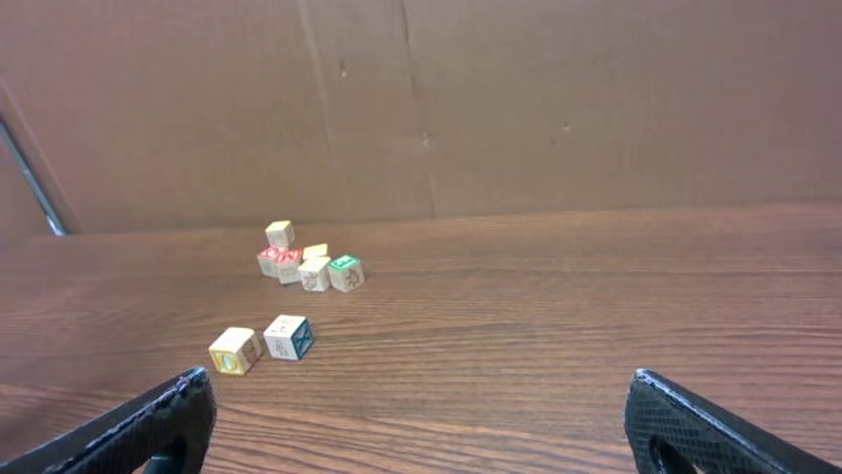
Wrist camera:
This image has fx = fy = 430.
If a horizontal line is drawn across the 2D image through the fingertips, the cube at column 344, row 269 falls above it.
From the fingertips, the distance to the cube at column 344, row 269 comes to 40 cm.
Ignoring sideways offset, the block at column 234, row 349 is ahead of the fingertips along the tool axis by 23 cm.
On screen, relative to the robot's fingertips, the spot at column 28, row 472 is lower.
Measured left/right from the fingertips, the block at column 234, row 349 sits 17 cm left.
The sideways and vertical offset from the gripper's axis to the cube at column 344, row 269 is 9 cm left and 17 cm down.
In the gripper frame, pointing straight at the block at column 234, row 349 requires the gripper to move down.
